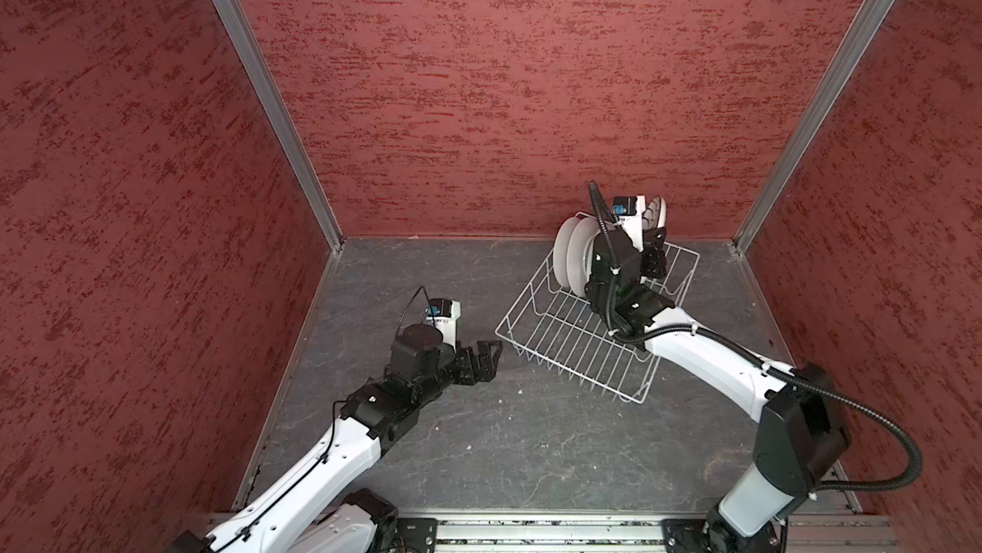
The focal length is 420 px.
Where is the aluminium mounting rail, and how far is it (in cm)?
(816, 541), 77.4 cm
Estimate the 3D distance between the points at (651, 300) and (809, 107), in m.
0.711
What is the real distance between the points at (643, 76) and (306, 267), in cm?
94.1
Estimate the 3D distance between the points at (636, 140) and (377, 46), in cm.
61.1
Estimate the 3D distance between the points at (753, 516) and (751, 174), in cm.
84.8
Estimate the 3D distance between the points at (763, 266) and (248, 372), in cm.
130.6
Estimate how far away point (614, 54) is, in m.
0.875
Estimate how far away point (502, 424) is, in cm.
89.8
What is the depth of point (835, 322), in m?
0.919
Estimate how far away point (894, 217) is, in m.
0.783
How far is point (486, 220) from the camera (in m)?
1.240
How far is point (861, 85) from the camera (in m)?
0.865
